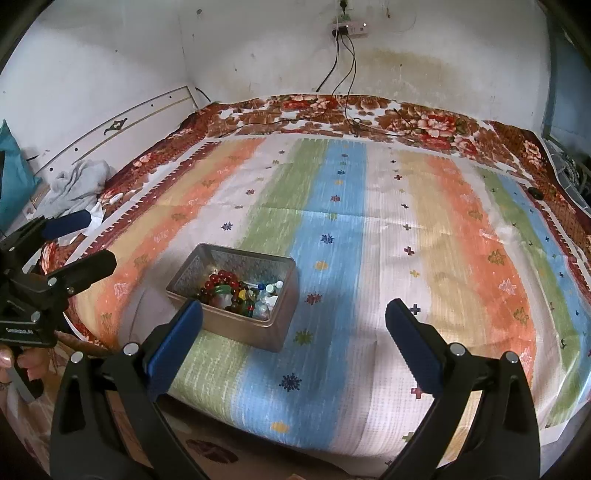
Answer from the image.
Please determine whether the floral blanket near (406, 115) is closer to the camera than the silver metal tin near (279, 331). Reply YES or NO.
NO

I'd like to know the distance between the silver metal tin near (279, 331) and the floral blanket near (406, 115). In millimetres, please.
about 975 millimetres

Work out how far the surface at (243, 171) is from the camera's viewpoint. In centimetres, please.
about 57.6 centimetres

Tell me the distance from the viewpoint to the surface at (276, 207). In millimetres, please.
about 449 millimetres

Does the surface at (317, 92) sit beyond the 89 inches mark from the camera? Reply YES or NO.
NO

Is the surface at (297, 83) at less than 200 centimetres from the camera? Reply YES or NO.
YES

